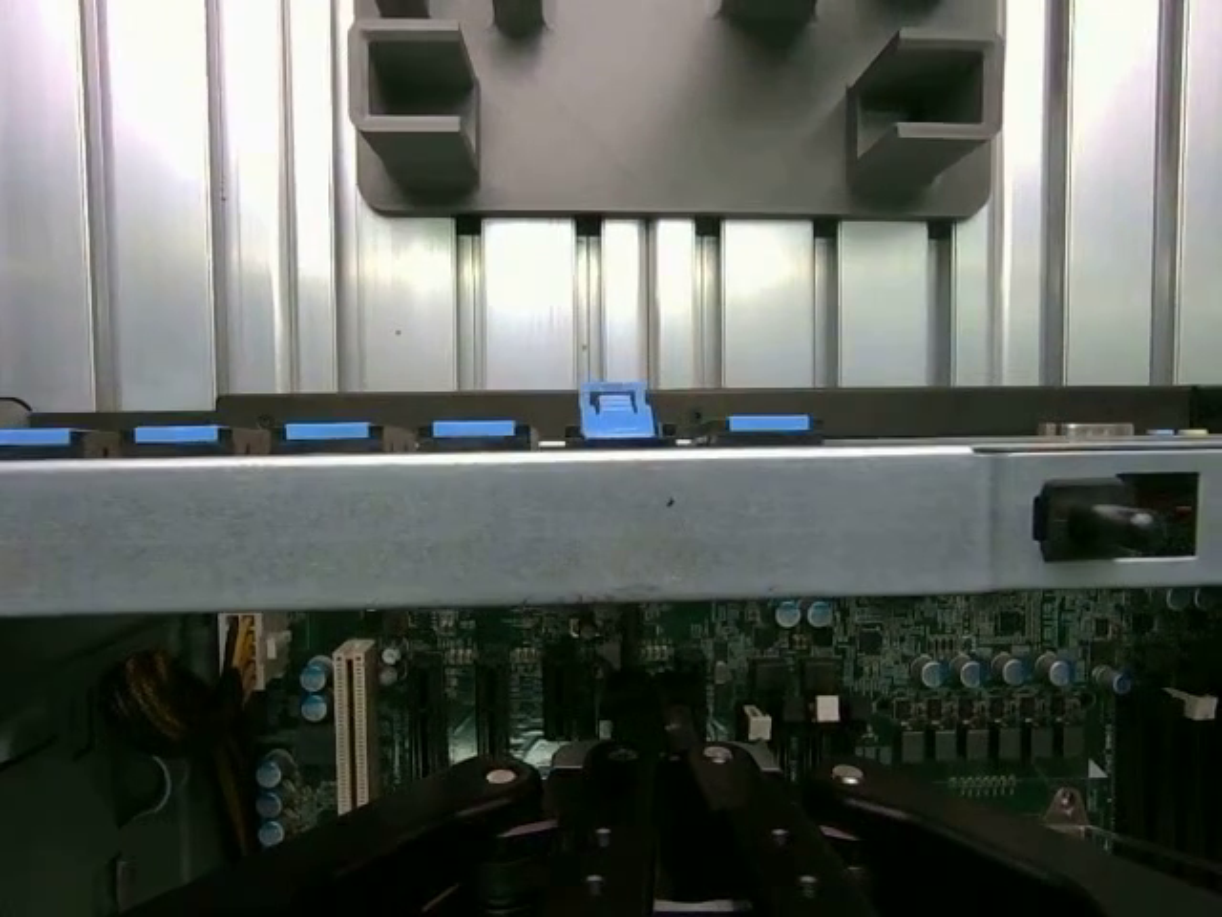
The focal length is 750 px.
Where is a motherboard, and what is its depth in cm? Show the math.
Location: (986, 696)
Opposite edges: (259, 725), (1116, 710)
Apparent span = √((1116 − 259)² + (725 − 710)²) = 857 px
Physical span ≈ 27.4 cm
Depth = focal length × physical span / apparent span = 750 × 27.4 / 857 = 24.0 cm
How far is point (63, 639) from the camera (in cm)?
16.0
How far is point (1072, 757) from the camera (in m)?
0.24
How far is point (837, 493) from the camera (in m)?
0.08
